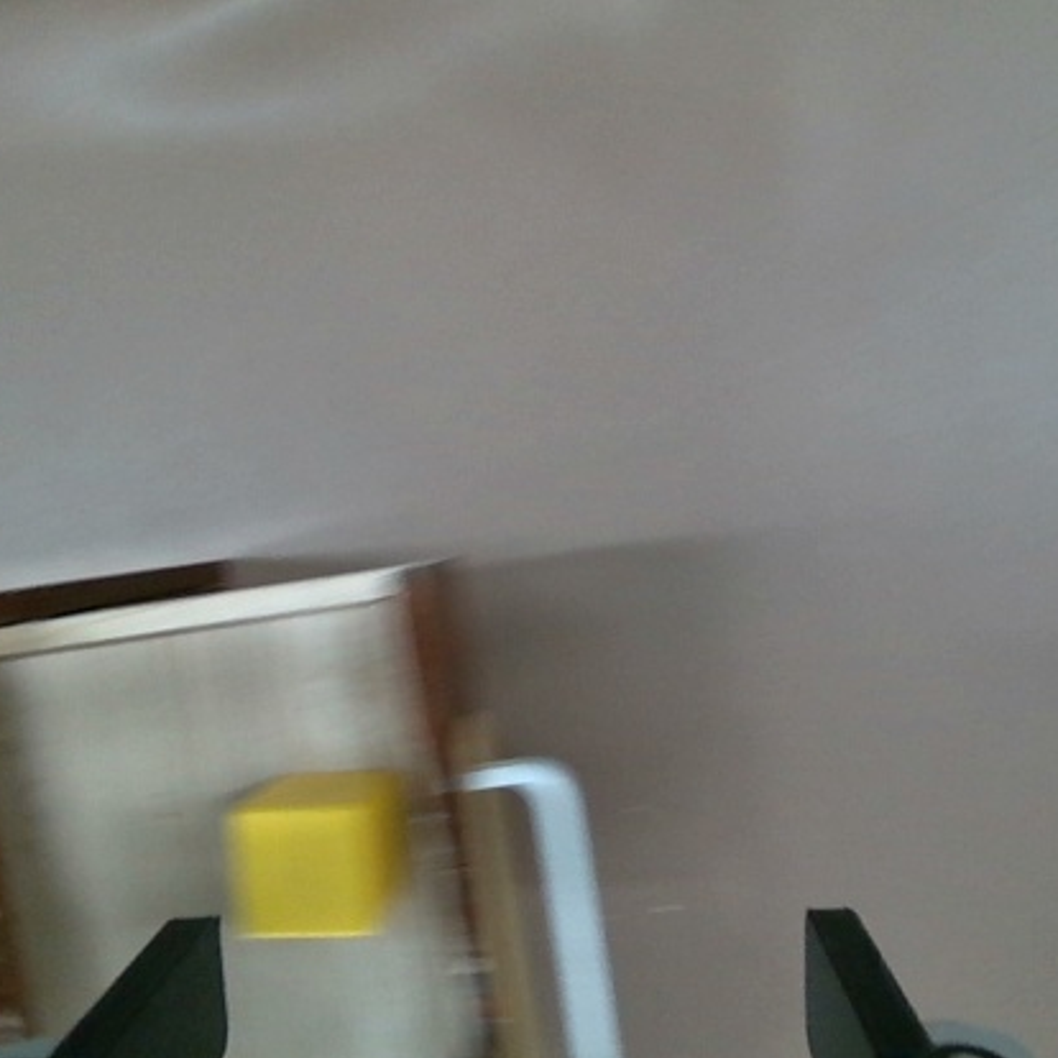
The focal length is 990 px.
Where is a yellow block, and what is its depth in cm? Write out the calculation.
Location: (315, 836)
Edge pixels: (226, 854), (405, 854)
Apparent size = 405 - 226 = 179 px
True size: about 6.8 cm
Depth = focal length * true size / apparent size = 990 * 6.8 / 179 = 37.6 cm
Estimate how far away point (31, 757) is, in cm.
41.5
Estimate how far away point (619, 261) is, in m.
0.490
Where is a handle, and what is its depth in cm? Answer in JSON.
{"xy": [543, 783], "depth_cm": 38.4}
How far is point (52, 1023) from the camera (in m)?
0.387
